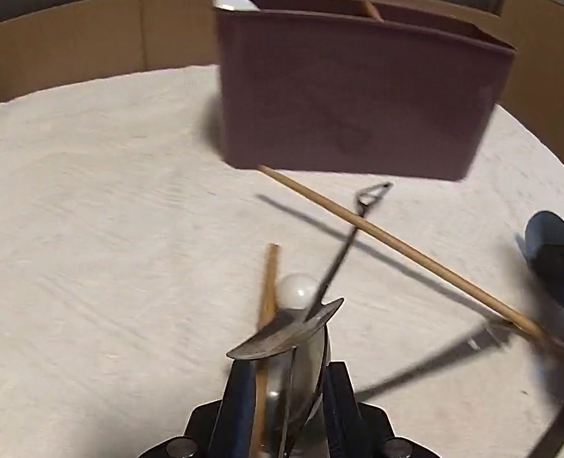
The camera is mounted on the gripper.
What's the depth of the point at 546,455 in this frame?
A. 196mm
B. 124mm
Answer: B
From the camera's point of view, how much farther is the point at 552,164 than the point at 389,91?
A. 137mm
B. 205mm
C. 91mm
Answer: C
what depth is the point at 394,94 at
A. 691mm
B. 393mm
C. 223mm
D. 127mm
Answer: C
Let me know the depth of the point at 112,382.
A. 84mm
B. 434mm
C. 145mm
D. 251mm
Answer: C
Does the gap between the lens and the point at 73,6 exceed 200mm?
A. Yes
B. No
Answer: A
